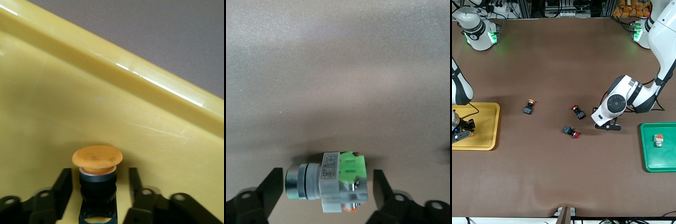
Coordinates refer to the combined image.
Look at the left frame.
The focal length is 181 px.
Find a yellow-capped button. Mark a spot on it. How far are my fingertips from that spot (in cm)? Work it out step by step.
Where the fingertips would meet: pixel (100, 178), depth ≈ 16.4 cm
Yellow-capped button: pixel (97, 163), depth ≈ 12.7 cm
Ahead = object depth − fingertip depth = 12.7 − 16.4 = -3.7 cm
Right of the fingertips ≈ 0.1 cm
Down from the fingertips ≈ -2.4 cm
Total distance = √(ahead² + right² + down²) = √((-3.7)² + 0.1² + (-2.4)²) = 4.4 cm
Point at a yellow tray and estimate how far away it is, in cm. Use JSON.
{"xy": [116, 107], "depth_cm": 15.3}
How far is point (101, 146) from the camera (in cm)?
15.3
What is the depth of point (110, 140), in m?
0.16
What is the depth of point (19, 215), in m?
0.10
